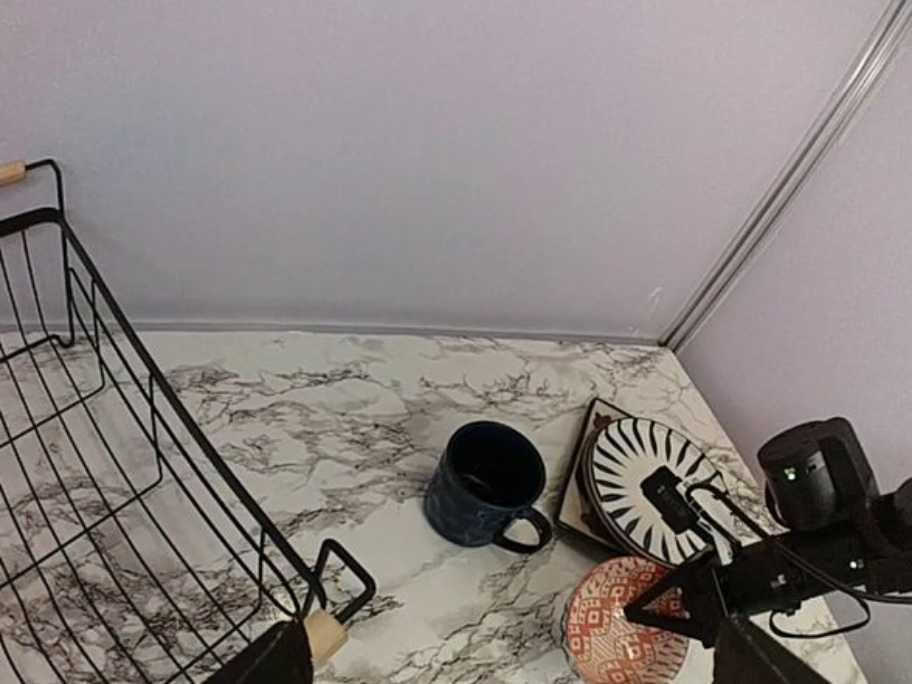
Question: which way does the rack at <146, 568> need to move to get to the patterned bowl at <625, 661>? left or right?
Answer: right

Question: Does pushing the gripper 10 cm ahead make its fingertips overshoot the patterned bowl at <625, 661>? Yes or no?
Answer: no

